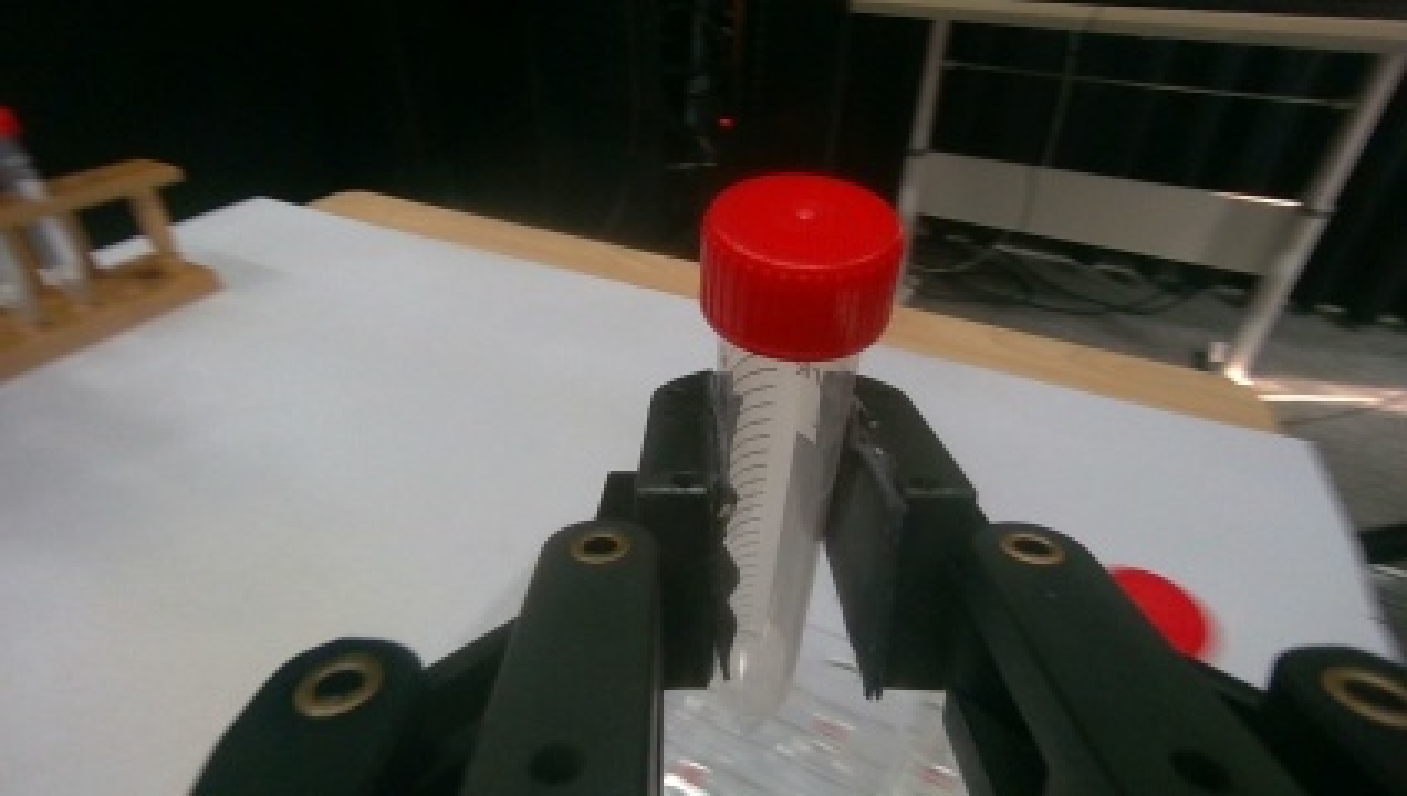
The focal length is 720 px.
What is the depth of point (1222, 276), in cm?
187.1
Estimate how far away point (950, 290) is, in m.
1.896
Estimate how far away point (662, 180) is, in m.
1.695
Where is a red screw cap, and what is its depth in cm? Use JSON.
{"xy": [801, 266], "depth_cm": 5.9}
